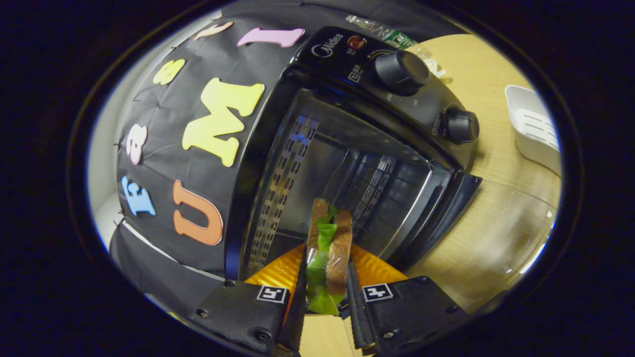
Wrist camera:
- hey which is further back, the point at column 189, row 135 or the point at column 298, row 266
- The point at column 189, row 135.
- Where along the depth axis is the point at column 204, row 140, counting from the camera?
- 46.7 cm.
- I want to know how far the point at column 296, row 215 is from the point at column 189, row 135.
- 55.6 cm.
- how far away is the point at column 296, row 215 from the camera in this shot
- 49.0 cm.
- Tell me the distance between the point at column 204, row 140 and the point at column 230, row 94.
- 21.6 cm.
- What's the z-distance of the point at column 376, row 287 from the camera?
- 6.2 cm.
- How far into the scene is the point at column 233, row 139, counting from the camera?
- 48.7 cm.
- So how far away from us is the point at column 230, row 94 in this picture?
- 42.6 cm.
